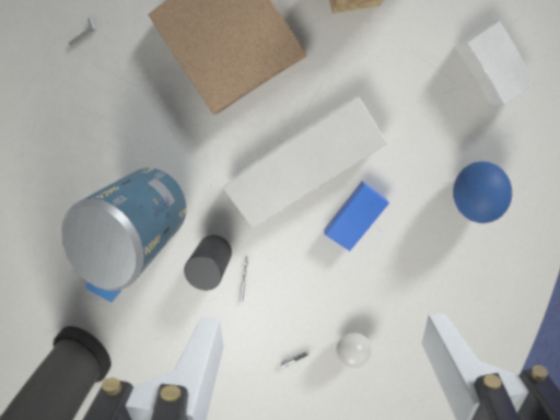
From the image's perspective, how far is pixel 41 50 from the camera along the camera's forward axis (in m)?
0.293

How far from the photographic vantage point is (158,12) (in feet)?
0.852

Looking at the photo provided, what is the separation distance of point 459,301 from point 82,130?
1.461 ft

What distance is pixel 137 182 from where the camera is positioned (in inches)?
10.90

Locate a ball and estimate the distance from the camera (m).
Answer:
(482, 191), 0.257 m

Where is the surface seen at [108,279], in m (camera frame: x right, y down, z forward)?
(-0.130, 0.051, 0.242)

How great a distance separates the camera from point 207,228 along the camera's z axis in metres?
0.342

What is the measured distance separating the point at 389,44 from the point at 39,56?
0.356m

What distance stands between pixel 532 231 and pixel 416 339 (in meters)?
0.183

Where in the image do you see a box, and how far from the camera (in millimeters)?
[226,34], 264 millimeters

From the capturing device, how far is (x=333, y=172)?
288mm

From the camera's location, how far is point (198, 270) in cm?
30.2

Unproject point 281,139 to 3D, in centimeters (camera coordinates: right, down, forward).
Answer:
(0.1, -6.3, 31.0)

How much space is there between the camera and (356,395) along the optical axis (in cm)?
40.4

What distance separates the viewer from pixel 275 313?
0.369 metres

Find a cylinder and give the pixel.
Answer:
(208, 263)

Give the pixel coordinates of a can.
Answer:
[123, 228]

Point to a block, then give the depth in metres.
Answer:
(305, 162), 0.287 metres
